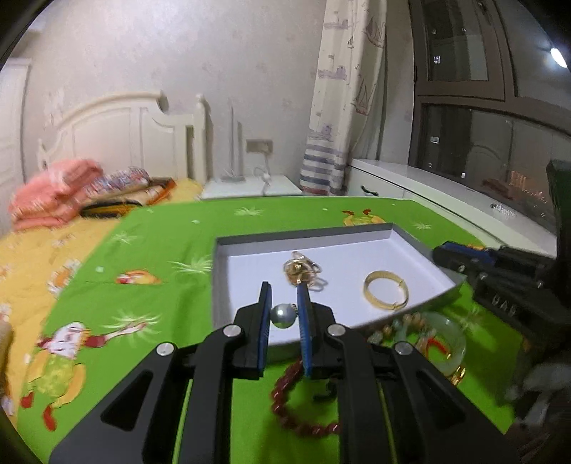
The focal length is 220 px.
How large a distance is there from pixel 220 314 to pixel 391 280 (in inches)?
8.25

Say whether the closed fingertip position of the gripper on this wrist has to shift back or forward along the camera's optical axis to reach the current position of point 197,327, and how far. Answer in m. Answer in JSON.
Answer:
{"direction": "forward", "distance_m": 0.056}

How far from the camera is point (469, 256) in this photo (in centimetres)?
12.4

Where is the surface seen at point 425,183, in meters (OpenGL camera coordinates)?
(0.459, 0.168, -0.597)

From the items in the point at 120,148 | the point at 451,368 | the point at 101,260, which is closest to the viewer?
the point at 451,368

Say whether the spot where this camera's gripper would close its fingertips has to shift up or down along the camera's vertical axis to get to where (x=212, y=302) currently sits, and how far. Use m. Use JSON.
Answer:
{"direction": "down", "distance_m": 0.023}

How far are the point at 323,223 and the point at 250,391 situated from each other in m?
0.327

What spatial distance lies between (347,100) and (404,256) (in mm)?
820

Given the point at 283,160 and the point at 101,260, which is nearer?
the point at 101,260

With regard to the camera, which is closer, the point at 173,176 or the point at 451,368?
the point at 451,368

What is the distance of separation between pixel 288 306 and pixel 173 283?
0.606 feet

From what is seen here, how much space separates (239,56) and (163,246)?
4.482ft

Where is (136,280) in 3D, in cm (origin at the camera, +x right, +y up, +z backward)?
(-19.0, -5.8, -23.2)

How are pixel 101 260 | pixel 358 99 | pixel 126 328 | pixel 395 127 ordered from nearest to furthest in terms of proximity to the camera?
pixel 126 328, pixel 101 260, pixel 358 99, pixel 395 127

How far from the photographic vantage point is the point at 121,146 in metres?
1.077

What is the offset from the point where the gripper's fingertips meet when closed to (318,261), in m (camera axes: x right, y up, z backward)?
(0.045, -0.001, -0.161)

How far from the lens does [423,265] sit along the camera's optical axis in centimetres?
28.3

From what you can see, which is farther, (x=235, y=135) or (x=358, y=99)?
(x=235, y=135)

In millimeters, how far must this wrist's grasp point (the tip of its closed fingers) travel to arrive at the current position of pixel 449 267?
137

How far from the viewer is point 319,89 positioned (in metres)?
1.041

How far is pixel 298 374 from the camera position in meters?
0.146

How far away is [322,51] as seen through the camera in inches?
37.74

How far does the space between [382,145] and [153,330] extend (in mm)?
1195

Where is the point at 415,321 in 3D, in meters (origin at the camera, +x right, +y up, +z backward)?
(0.123, -0.081, -0.169)

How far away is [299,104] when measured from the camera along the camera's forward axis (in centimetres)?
127.2

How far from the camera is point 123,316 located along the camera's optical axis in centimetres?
17.9

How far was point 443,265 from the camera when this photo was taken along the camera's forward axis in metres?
0.152
